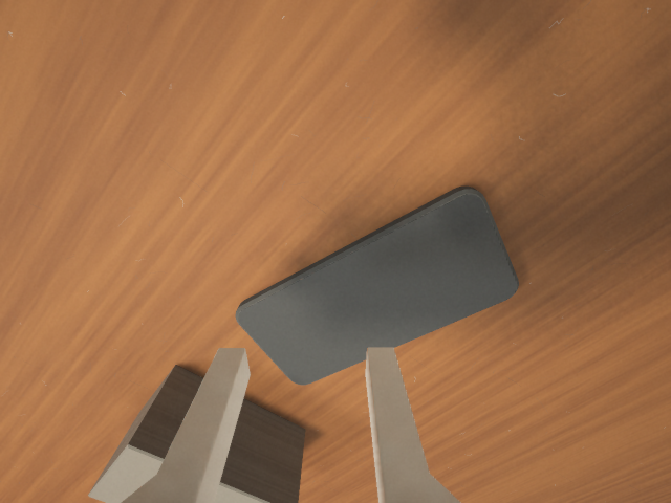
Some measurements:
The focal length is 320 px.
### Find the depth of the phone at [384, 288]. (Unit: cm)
Somewhere near 16.6 cm.

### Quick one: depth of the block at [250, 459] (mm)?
That's 188 mm.

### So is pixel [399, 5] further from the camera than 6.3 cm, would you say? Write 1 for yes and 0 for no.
1

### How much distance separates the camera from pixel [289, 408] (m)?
Roughly 0.220 m.

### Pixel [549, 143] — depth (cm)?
I'd estimate 14.1 cm.

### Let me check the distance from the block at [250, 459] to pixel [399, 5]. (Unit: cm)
~23.5 cm

